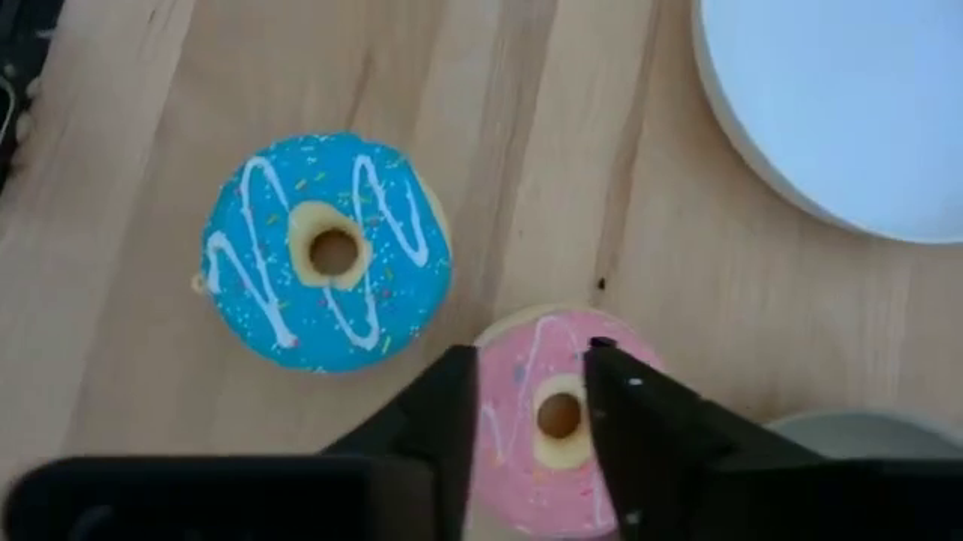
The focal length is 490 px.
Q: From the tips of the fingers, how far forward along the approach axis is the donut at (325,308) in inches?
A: 1.9 inches
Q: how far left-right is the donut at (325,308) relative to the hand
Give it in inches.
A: left: 2.4 inches
